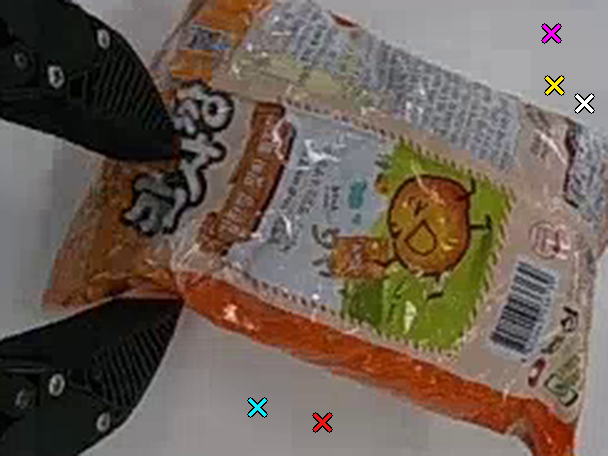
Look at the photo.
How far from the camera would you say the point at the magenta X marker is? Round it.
40 cm

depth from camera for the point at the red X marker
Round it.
24 cm

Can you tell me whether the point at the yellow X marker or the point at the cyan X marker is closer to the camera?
the point at the cyan X marker

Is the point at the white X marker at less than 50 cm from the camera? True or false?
true

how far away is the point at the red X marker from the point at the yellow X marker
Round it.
29 cm

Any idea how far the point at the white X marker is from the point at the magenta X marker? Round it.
6 cm

